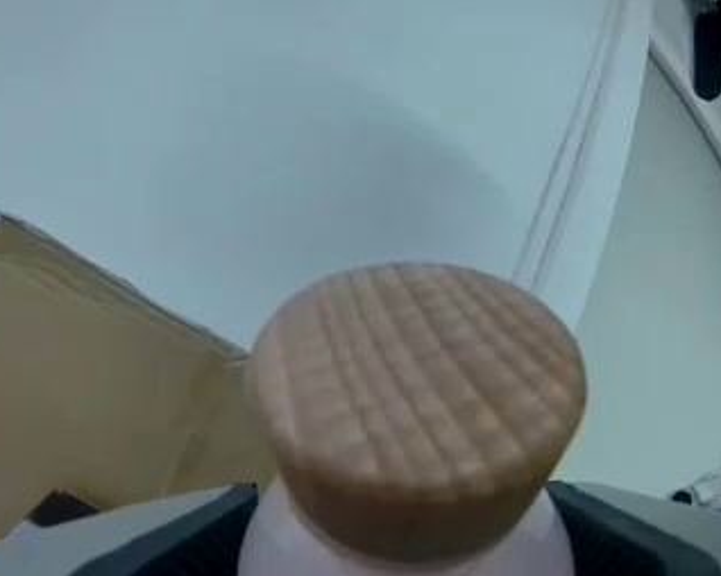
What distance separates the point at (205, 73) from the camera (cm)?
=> 38.0 cm
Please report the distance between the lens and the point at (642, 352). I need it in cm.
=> 70.7 cm
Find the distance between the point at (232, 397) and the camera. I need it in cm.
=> 32.2 cm
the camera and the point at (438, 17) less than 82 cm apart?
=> Yes
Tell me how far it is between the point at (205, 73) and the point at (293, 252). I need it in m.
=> 0.254 m
